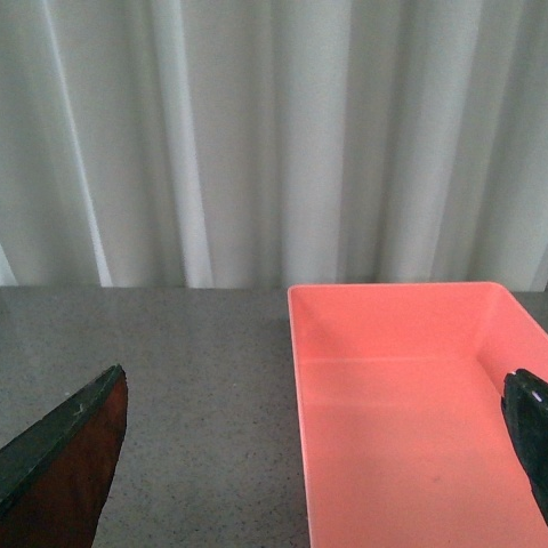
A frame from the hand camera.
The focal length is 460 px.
The lateral correction needed for the bin at x=408, y=434 is to the right.
The depth of the bin at x=408, y=434 is 18.0 inches.
In the gripper frame, the vertical correction needed to align with the bin at x=408, y=434 is 11.6 inches down.
